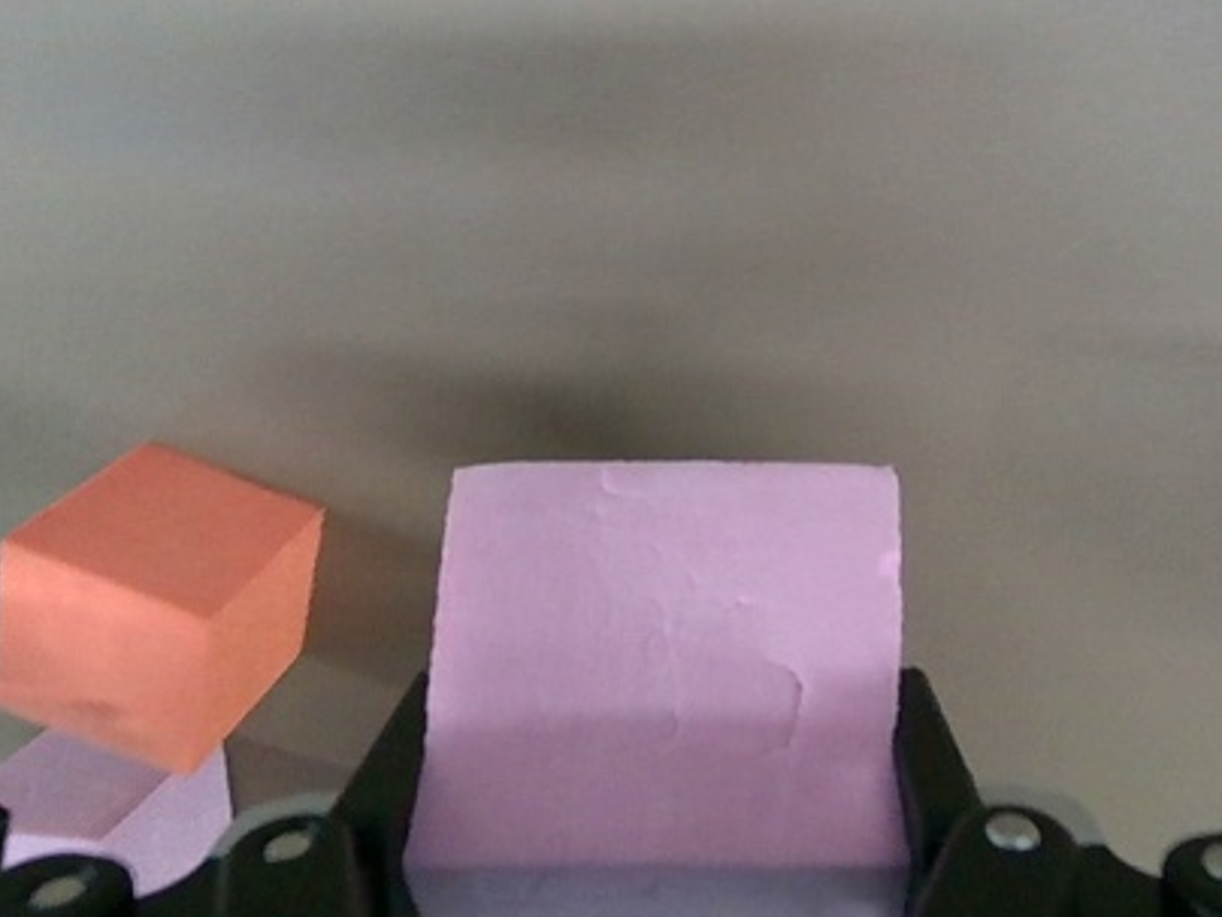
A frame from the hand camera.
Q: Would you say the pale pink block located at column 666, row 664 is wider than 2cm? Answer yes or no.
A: yes
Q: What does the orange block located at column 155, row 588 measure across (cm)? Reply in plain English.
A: Probably around 9.4cm.
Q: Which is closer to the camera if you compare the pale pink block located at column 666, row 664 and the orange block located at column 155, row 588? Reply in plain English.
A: Looks like the pale pink block.
